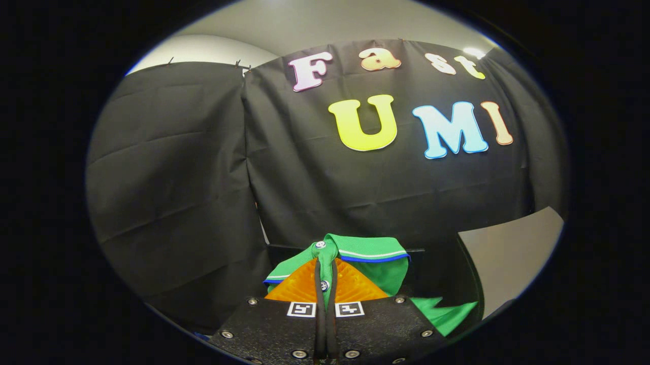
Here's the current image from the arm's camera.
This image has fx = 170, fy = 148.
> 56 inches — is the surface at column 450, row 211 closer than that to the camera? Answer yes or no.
Yes.
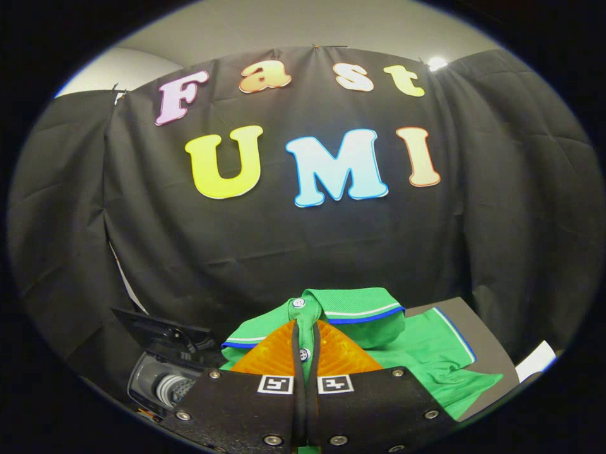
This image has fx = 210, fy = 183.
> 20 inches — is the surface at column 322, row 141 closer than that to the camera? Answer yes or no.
No.
